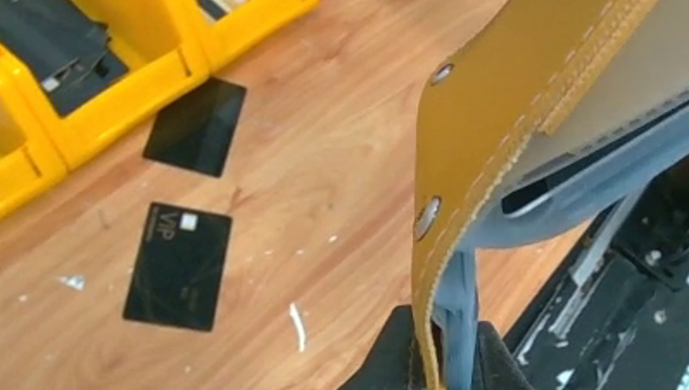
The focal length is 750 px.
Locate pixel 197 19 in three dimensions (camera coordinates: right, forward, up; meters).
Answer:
(-0.095, 0.528, 0.117)

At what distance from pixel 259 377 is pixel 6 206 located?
6.89 inches

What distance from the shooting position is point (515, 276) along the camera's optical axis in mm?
551

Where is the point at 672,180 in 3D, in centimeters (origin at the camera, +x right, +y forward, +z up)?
(28.3, 61.1, 1.3)

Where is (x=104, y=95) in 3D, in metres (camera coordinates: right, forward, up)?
(-0.146, 0.494, 0.061)

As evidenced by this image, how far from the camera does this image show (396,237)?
54.4 cm

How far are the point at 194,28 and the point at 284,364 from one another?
23.2 cm

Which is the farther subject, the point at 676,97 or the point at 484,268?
the point at 484,268

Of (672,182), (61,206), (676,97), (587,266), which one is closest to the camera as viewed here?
(676,97)

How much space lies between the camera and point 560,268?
0.57m

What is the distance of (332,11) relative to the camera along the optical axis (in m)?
0.64

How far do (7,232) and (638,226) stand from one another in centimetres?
46.2

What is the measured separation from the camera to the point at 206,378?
0.46 metres

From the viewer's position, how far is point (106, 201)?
50.6cm

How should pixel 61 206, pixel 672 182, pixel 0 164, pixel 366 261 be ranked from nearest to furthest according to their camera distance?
pixel 0 164, pixel 61 206, pixel 366 261, pixel 672 182

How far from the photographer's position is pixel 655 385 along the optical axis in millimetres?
528

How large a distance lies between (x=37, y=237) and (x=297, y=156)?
0.587 feet

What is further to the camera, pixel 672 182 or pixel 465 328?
pixel 672 182

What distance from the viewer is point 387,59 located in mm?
633

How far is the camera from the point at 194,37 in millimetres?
527

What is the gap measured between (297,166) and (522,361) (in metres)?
0.21

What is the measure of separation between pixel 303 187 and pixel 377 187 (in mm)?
56

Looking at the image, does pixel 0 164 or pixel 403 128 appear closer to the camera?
pixel 0 164
